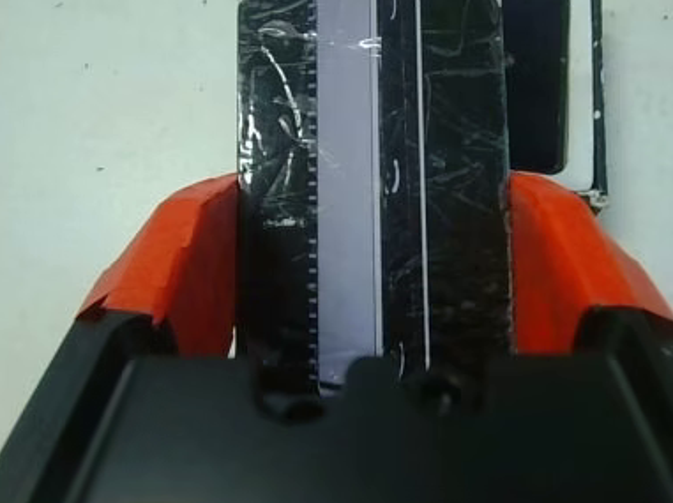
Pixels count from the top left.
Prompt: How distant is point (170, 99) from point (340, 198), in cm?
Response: roughly 12 cm

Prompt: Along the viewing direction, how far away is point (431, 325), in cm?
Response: roughly 11 cm

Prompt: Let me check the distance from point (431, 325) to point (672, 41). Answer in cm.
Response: roughly 17 cm

